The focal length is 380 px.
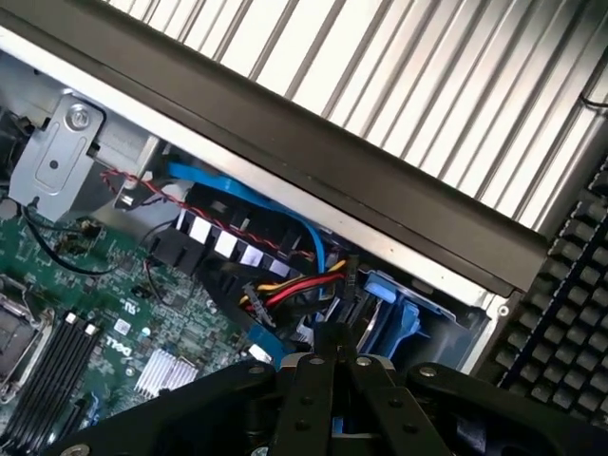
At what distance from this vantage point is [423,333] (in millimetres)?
231

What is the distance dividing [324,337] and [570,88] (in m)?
0.363

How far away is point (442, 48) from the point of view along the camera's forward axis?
35.1cm

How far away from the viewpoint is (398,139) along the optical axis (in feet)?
1.161

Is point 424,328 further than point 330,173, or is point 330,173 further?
point 424,328

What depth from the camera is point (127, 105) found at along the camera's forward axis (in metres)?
0.189

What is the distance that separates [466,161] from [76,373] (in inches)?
16.46

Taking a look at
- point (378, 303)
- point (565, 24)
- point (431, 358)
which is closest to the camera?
point (378, 303)

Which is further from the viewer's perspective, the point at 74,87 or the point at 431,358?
the point at 431,358

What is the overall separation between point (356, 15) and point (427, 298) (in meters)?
0.287

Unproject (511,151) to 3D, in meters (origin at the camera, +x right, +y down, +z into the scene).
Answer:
(0.196, -0.076, 0.350)

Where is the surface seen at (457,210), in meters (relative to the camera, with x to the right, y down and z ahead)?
(0.075, -0.011, 0.182)

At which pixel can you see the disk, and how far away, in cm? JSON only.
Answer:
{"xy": [397, 318], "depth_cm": 23.1}

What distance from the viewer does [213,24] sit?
1.178ft

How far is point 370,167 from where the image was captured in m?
0.182

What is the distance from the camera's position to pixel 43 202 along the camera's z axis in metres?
0.262

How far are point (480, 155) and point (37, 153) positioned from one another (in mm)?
367

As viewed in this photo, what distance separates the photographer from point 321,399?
0.087 meters
